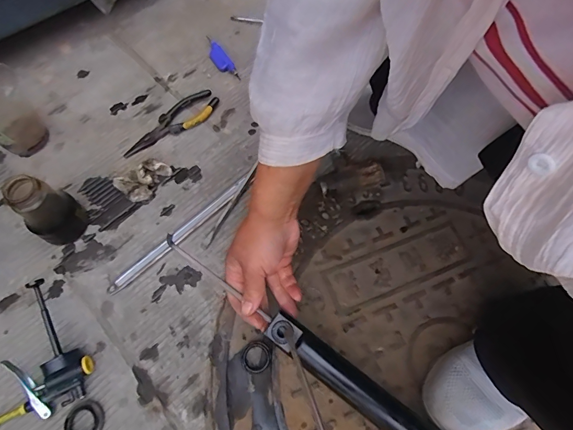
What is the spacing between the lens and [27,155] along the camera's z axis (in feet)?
1.888

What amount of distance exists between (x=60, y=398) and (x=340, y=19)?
0.499 meters

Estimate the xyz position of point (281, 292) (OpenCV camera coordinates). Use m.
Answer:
(-0.007, 0.091, 0.452)

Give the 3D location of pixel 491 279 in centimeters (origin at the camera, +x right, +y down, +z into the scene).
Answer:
(29.3, 9.1, 54.6)

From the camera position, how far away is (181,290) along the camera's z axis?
503mm

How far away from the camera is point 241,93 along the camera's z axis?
2.116 feet

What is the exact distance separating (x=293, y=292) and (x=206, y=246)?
0.155m

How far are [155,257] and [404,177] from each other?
394 millimetres

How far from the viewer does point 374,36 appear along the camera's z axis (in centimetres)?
29.9

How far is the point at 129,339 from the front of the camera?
47.7 centimetres

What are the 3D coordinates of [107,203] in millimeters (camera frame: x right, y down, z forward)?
(-267, -18, 551)

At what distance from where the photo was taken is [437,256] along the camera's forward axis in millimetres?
546

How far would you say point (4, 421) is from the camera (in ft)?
1.434

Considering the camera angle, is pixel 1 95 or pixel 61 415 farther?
pixel 1 95

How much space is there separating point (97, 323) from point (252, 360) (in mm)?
205

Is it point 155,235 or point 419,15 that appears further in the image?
point 155,235

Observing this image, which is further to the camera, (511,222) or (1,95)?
(1,95)

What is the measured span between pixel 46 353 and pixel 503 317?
55.2 centimetres

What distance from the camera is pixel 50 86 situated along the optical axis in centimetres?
63.9

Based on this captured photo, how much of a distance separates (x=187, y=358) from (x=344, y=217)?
0.939ft

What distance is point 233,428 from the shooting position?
0.447m

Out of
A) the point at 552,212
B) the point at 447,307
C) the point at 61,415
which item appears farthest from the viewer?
the point at 447,307

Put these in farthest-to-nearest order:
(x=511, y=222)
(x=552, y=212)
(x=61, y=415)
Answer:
(x=61, y=415)
(x=511, y=222)
(x=552, y=212)
